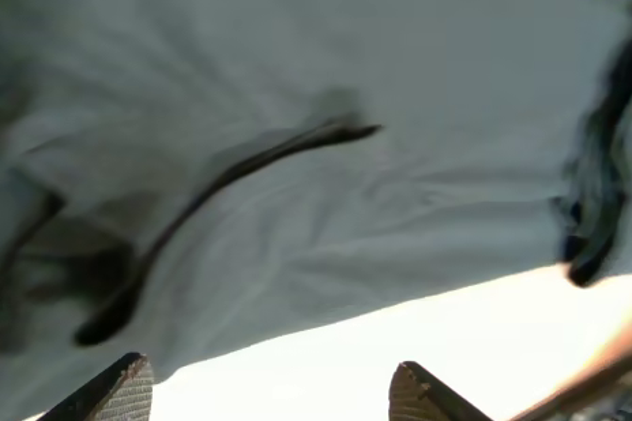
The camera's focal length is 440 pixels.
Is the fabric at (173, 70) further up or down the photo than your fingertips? In the photo, the fabric at (173, 70) appears further up.
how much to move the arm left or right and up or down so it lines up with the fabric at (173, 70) You'd go 3.9 centimeters to the left and 4.9 centimeters up.
